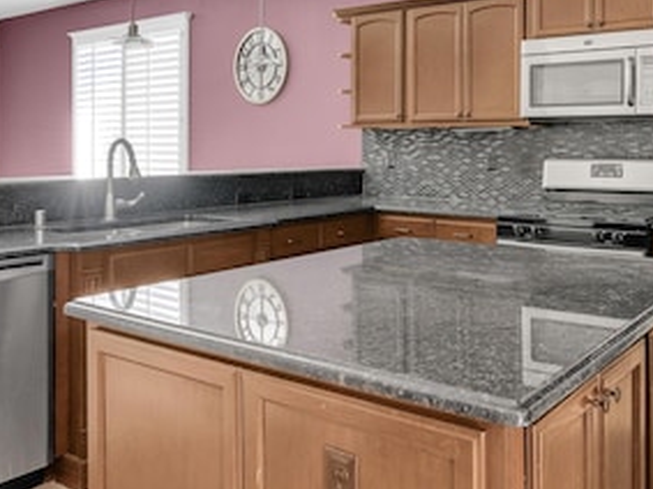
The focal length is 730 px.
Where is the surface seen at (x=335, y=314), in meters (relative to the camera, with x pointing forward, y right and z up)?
(1.56, 0.03, -0.14)

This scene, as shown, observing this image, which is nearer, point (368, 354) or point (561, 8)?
point (368, 354)

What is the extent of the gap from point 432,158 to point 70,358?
9.18 ft

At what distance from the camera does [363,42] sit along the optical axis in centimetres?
486

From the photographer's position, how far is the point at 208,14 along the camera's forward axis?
21.5 feet

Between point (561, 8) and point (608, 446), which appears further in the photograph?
point (561, 8)

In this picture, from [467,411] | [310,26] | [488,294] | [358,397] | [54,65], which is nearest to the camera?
[467,411]

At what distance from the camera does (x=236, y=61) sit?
20.6ft

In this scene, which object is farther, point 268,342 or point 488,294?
point 488,294

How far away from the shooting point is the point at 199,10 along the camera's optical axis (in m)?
6.63

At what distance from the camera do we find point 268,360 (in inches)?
52.4

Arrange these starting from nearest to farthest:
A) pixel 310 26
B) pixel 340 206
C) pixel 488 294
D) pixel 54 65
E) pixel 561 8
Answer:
pixel 488 294 → pixel 561 8 → pixel 340 206 → pixel 310 26 → pixel 54 65

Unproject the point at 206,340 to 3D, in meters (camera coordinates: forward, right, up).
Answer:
(1.43, -0.22, -0.17)

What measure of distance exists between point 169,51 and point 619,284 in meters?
5.97

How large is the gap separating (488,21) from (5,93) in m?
6.81

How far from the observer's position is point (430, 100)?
4.51 m

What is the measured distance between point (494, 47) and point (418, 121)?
698 millimetres

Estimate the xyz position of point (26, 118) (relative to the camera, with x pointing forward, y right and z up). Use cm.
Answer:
(878, -341, 148)

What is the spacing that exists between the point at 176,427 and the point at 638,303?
1.03 m

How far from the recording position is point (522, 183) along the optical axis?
177 inches

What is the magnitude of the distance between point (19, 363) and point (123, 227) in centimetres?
99

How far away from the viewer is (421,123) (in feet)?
15.0

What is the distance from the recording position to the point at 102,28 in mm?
7618
